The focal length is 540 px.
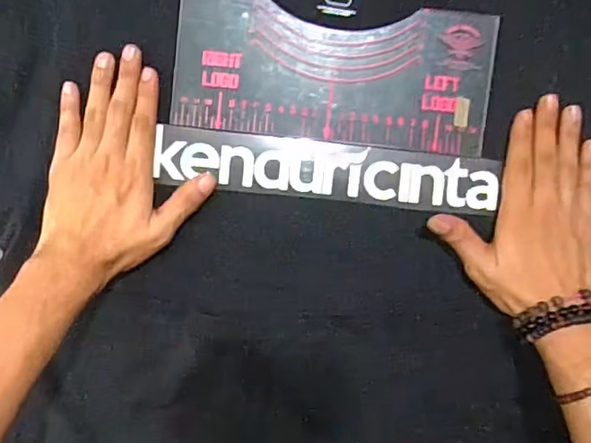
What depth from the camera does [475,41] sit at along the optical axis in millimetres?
443

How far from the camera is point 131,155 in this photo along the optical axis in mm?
422

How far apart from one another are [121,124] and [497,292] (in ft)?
1.084

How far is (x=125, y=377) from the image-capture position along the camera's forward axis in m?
0.463

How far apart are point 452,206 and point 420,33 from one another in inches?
5.70

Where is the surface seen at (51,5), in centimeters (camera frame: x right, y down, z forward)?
(-20.2, -17.8, 43.5)

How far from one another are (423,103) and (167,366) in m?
0.310

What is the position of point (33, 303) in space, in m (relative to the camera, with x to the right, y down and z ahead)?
(-0.182, 0.057, 0.369)

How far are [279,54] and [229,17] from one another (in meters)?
0.051

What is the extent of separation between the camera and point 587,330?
40.6cm

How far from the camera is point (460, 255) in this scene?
444 millimetres

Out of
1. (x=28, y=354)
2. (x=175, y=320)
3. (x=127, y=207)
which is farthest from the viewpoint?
(x=175, y=320)

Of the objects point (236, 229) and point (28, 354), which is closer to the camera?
point (28, 354)

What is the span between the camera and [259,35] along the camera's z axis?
0.436m

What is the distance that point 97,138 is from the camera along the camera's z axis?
422mm

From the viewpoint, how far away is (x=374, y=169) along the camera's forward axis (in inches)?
17.84

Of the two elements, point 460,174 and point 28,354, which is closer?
point 28,354

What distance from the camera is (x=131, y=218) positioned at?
41.8 centimetres

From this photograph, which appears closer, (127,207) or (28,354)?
(28,354)

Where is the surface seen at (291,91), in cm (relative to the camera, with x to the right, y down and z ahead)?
(-0.4, -10.7, 44.0)

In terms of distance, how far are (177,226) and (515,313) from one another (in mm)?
279

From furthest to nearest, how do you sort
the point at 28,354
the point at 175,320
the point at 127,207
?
the point at 175,320 → the point at 127,207 → the point at 28,354

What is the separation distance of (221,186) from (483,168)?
22.0 cm
